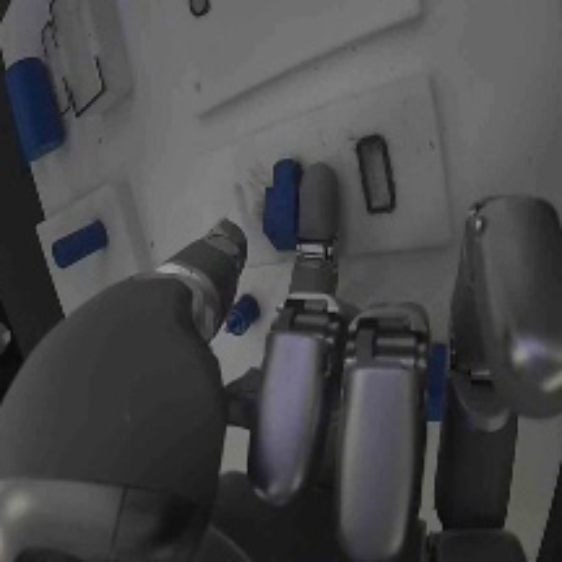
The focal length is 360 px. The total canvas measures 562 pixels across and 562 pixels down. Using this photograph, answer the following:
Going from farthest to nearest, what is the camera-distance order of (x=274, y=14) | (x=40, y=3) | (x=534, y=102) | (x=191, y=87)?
(x=40, y=3), (x=191, y=87), (x=274, y=14), (x=534, y=102)

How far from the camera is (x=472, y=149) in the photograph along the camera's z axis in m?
0.12

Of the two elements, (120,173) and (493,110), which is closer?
(493,110)

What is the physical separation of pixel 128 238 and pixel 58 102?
0.321 ft

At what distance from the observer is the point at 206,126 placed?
0.17 m

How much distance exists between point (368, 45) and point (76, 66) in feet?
0.55

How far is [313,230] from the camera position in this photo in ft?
0.40

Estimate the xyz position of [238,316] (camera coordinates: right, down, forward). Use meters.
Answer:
(-0.022, 0.015, 0.181)

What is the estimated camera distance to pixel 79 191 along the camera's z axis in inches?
9.43

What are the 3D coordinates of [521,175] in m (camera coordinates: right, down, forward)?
(0.089, -0.030, 0.111)

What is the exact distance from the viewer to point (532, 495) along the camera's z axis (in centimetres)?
14.5

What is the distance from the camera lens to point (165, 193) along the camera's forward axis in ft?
0.64

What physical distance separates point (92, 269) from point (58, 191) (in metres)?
0.07

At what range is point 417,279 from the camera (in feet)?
0.47

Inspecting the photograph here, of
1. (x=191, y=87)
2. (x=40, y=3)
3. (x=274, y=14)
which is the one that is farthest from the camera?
(x=40, y=3)

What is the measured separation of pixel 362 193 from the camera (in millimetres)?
135

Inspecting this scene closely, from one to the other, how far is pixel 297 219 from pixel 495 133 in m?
0.08

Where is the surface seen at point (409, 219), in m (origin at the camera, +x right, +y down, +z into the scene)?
(0.049, -0.018, 0.129)

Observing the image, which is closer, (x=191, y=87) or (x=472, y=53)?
(x=472, y=53)

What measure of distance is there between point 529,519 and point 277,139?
203 mm

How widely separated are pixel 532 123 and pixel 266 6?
106 millimetres

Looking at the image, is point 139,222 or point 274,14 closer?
point 274,14

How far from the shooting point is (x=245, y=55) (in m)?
0.14
